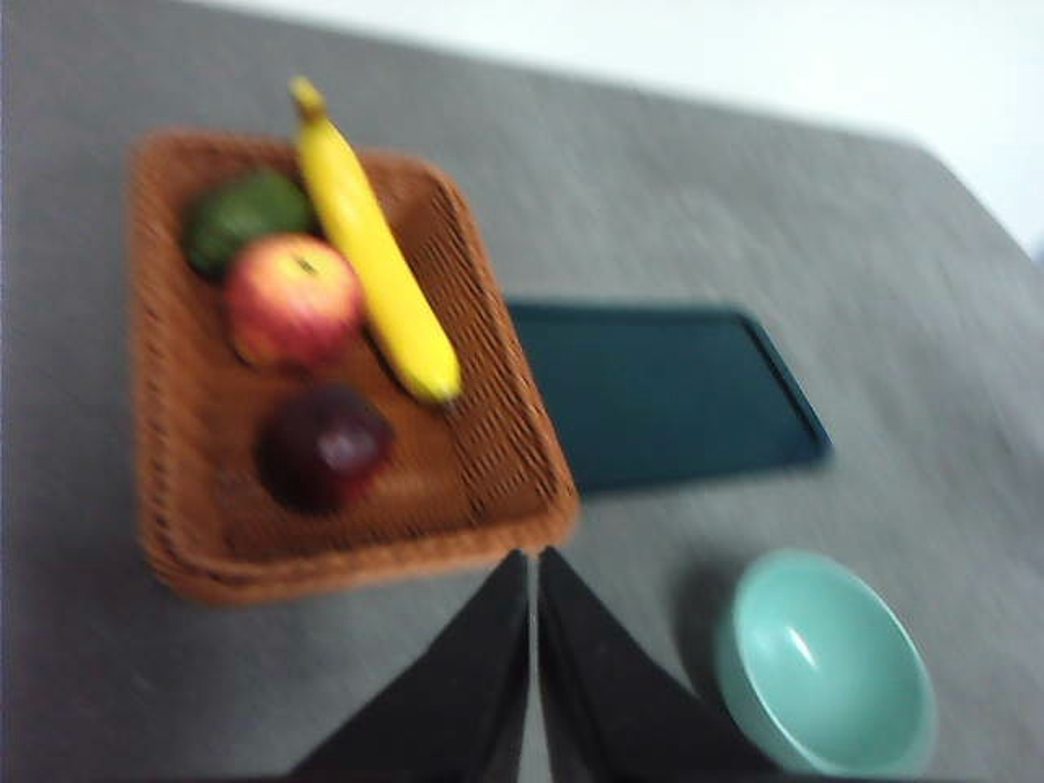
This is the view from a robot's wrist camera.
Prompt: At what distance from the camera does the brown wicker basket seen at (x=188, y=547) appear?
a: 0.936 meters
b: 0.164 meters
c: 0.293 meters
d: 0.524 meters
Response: c: 0.293 meters

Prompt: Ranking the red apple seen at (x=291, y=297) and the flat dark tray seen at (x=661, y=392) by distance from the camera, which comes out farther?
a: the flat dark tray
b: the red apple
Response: a: the flat dark tray

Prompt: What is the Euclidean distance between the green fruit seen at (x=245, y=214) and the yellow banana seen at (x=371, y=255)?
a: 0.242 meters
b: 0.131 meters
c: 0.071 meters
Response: c: 0.071 meters

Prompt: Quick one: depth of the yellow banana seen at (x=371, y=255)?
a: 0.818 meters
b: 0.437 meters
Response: b: 0.437 meters

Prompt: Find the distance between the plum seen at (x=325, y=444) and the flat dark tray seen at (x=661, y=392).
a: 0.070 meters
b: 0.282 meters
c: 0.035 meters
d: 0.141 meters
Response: b: 0.282 meters

